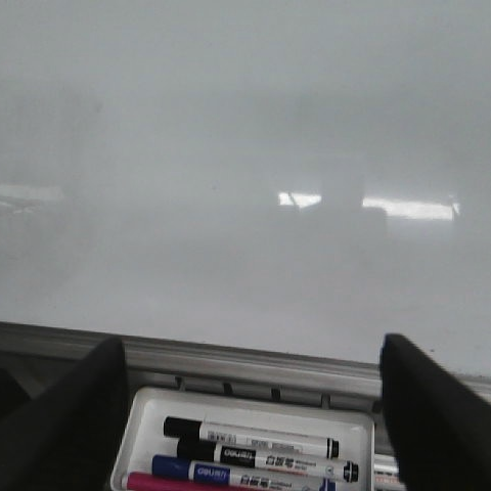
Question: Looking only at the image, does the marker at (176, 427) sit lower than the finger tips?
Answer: Yes.

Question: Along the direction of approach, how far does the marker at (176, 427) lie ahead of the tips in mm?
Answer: The marker at (176, 427) is 236 millimeters ahead.

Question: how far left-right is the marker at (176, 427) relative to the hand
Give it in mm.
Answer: Looks like 64 millimeters to the left.

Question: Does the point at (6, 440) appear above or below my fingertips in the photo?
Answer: In the photo, the point at (6, 440) is below the fingertips.

